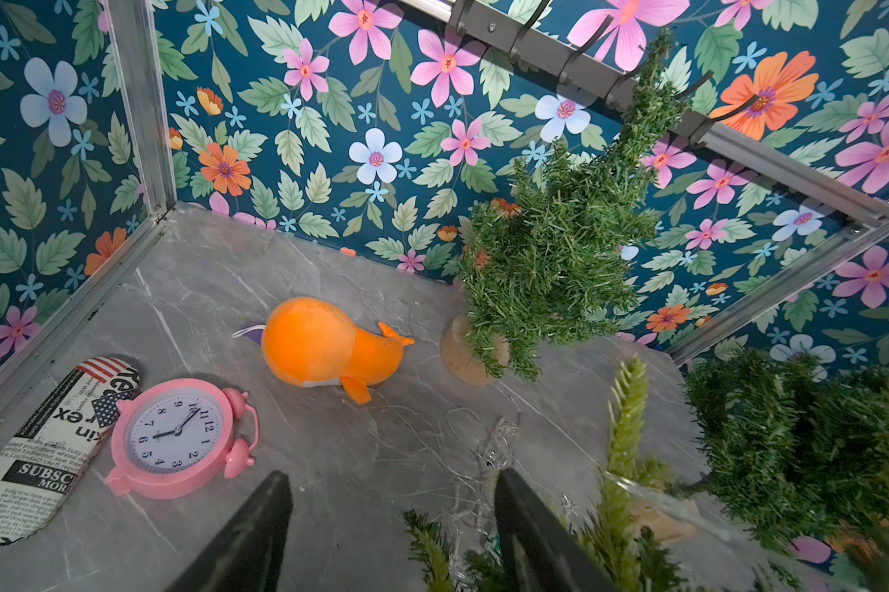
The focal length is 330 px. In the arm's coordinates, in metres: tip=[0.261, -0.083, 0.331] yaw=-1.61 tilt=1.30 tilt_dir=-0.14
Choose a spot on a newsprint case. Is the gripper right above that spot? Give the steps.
Newsprint case: at (43, 450)
Where the gripper would land: below the picture
Gap right in the picture ≈ -0.234 m
Gap up in the picture ≈ 0.093 m
Picture right, in the arm's axes = (cos(yaw), sin(yaw)) = (cos(-1.61), sin(-1.61)) = (-0.039, -0.999)
Picture up, in the arm's axes = (-sin(yaw), cos(yaw)) = (0.999, -0.039)
Move = gap right * picture right + gap up * picture up = -0.234 * (-0.039, -0.999) + 0.093 * (0.999, -0.039) = (0.102, 0.230) m
New position = tip + move = (0.261, -0.083) + (0.102, 0.230) = (0.363, 0.147) m
Distance to move = sqrt(0.102^2 + 0.230^2) = 0.252 m
Lined up (within 0.02 m)? 0.252 >= 0.02, so no
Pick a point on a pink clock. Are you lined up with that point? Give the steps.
Pink clock: at (176, 435)
Where the gripper would land: below the picture
Gap right in the picture ≈ -0.138 m
Gap up in the picture ≈ 0.121 m
Picture right, in the arm's axes = (cos(yaw), sin(yaw)) = (cos(-1.61), sin(-1.61)) = (-0.039, -0.999)
Picture up, in the arm's axes = (-sin(yaw), cos(yaw)) = (0.999, -0.039)
Move = gap right * picture right + gap up * picture up = -0.138 * (-0.039, -0.999) + 0.121 * (0.999, -0.039) = (0.126, 0.133) m
New position = tip + move = (0.261, -0.083) + (0.126, 0.133) = (0.387, 0.050) m
Distance to move = sqrt(0.126^2 + 0.133^2) = 0.183 m
Lined up (within 0.02 m)? 0.183 >= 0.02, so no
